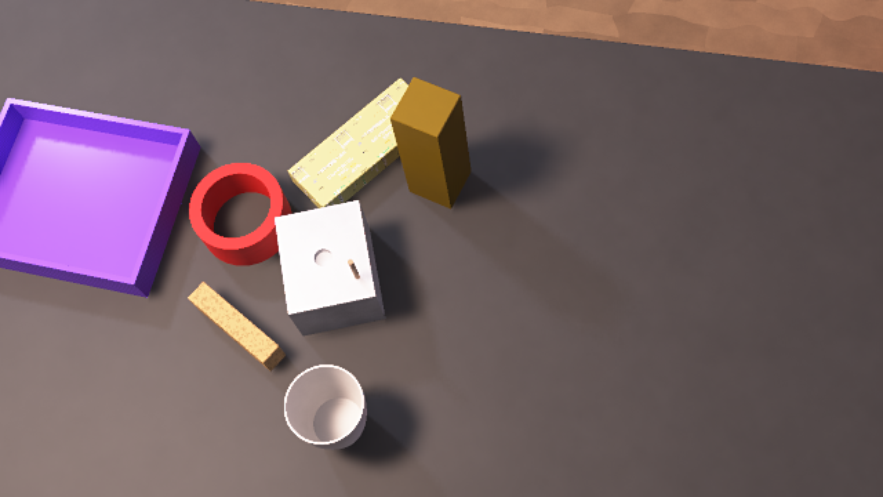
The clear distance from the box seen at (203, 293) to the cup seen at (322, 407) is 6.0 cm.
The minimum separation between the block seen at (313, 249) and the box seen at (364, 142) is 2.2 cm.
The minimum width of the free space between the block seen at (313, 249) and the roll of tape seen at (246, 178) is 0.5 cm.
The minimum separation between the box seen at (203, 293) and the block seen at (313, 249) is 2.6 cm.
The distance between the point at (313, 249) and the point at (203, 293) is 13.3 cm.
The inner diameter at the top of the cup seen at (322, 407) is 7.3 cm.
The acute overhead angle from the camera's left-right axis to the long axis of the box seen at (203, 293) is 40°.
